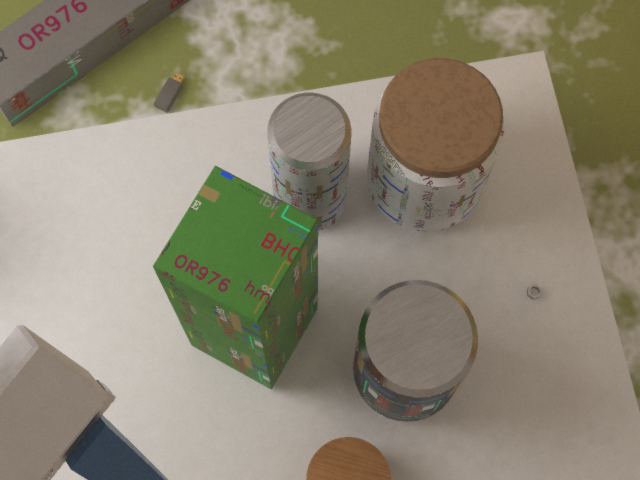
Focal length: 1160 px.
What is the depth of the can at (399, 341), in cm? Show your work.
True size ≈ 7.2 cm
Opposite edges: (362, 317), (460, 382)
Size in pixels = √((460 - 362)² + (382 - 317)²) = 118 px
Depth = focal length × true size / size in pixels = 1160 × 7.2 / 118 = 70.8 cm
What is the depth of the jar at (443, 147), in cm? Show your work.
True size ≈ 8.3 cm
Opposite edges: (372, 124), (493, 164)
Size in pixels = √((493 - 372)² + (164 - 124)²) = 127 px
Depth = focal length × true size / size in pixels = 1160 × 8.3 / 127 = 75.8 cm
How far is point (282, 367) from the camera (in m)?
0.808
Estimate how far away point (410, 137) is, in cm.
73.9
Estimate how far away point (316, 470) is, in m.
0.764
